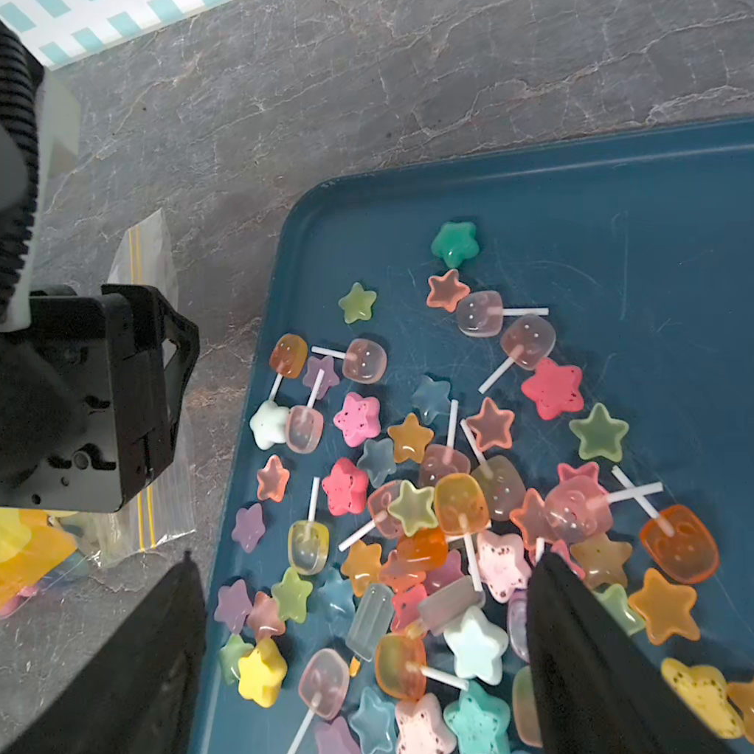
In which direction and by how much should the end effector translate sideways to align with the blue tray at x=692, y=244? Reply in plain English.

I need to move sideways to line up with the blue tray at x=692, y=244, and the move is 14.6 cm to the right.

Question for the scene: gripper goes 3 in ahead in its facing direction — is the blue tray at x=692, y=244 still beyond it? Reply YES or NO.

YES

